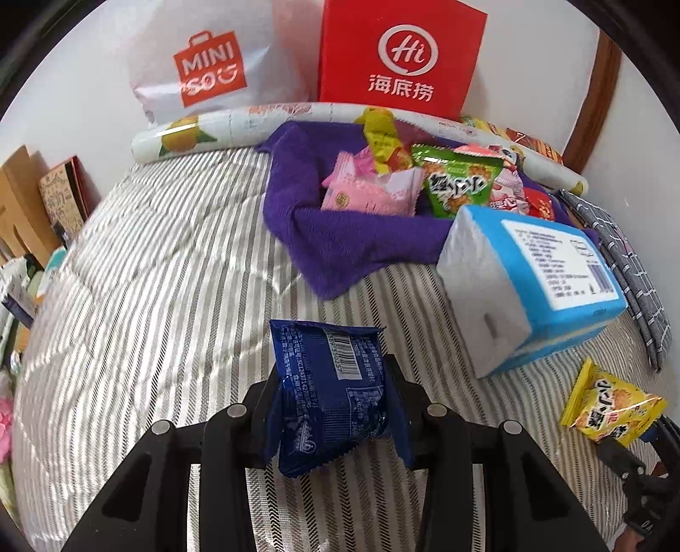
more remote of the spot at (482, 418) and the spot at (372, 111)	spot at (372, 111)
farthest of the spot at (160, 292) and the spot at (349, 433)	spot at (160, 292)
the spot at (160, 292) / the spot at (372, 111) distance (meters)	0.301
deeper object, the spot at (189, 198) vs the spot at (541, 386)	spot at (189, 198)
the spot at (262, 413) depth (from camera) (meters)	0.076
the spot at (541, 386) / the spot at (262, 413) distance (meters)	0.168
